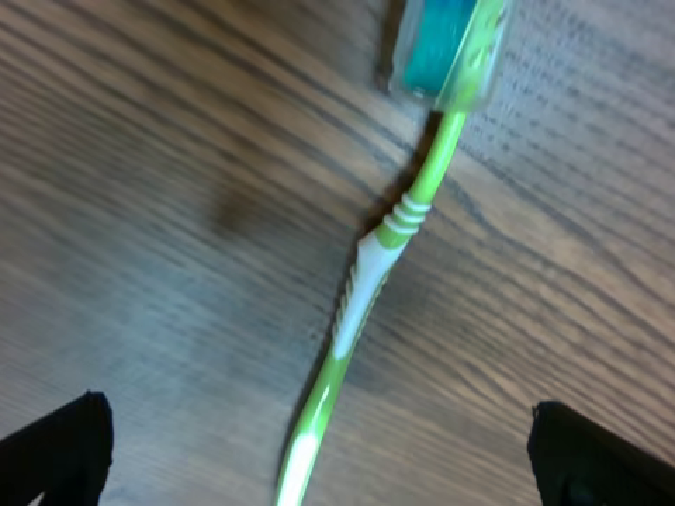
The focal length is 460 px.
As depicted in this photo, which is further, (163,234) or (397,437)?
(397,437)

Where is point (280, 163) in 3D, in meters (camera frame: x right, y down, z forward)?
(-0.015, -0.024, 0.122)

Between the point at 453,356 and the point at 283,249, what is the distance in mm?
65

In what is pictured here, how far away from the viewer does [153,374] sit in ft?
0.48

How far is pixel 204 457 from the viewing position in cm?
16.1

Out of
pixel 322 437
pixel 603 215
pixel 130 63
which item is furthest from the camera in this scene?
pixel 322 437

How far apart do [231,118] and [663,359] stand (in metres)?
0.16

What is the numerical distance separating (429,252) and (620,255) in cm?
5.7

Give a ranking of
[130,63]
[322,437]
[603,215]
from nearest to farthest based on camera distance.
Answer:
[130,63]
[603,215]
[322,437]

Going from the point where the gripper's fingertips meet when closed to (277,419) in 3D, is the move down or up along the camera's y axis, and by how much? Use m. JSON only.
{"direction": "down", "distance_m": 0.023}

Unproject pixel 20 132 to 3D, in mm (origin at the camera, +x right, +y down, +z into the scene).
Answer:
(-83, -31, 116)

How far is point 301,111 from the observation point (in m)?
0.12

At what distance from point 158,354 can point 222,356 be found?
0.02m

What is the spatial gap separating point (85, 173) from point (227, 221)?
40mm

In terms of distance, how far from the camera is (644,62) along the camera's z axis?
0.12 meters

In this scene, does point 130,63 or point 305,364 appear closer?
point 130,63

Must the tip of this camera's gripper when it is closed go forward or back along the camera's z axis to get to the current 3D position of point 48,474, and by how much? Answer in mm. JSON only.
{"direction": "back", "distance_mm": 22}

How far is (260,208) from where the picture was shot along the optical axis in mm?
126

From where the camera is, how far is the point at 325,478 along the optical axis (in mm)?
167

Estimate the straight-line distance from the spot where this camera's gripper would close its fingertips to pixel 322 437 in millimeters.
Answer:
71

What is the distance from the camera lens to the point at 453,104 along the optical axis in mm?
108

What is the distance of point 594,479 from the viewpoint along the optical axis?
7.5 centimetres

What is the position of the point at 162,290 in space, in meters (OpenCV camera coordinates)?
(-0.052, 0.011, 0.134)

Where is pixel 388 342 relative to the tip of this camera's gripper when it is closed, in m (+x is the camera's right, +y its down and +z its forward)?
(0.020, -0.006, 0.050)

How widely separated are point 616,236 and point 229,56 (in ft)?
0.39

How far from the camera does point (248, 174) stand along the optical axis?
12.2 cm
